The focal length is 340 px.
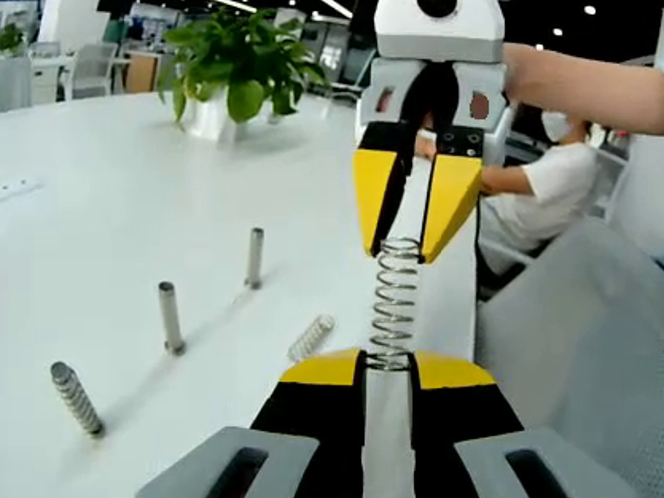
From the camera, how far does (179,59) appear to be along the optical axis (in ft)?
1.960

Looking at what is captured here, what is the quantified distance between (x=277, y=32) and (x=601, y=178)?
1.116 m

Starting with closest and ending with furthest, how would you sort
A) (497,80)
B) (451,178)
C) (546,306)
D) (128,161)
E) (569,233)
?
(451,178) → (497,80) → (546,306) → (569,233) → (128,161)

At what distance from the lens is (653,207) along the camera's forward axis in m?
1.398

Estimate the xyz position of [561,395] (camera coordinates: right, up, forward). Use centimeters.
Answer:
(16.6, -11.9, 19.5)

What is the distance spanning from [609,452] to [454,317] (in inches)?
8.40

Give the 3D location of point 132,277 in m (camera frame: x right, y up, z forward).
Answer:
(-0.183, -0.031, 0.271)

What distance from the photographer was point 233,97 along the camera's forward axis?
0.574 m

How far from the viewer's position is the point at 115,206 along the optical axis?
1.178 ft

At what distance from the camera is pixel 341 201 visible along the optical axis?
1.761 ft

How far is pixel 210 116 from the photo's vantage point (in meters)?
0.638

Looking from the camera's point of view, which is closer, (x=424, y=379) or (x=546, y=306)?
(x=424, y=379)

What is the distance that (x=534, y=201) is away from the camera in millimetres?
911

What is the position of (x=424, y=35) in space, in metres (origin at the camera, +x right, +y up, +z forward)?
(0.049, 0.119, 0.157)

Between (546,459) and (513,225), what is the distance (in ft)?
3.561

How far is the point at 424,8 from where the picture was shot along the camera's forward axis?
14.4cm

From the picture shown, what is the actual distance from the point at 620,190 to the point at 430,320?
247.9 cm

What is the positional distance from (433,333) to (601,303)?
6.04 inches

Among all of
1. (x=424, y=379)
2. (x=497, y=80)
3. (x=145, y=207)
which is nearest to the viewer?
(x=424, y=379)

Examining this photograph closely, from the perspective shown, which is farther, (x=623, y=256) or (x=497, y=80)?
(x=623, y=256)

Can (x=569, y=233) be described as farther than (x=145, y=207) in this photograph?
No

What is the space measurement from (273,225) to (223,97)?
35.7 cm

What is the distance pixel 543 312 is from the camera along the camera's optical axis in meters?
0.251
